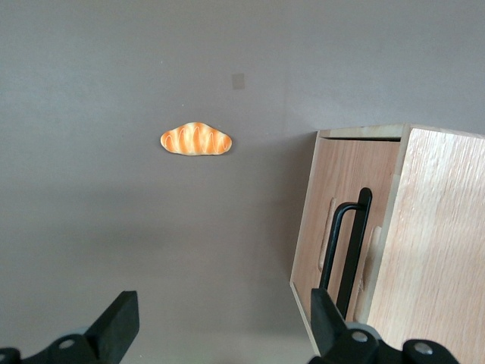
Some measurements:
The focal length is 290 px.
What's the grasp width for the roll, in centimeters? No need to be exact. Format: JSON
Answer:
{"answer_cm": 6}
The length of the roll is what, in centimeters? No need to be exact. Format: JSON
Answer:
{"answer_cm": 14}
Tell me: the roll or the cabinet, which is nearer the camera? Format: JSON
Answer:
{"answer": "cabinet"}
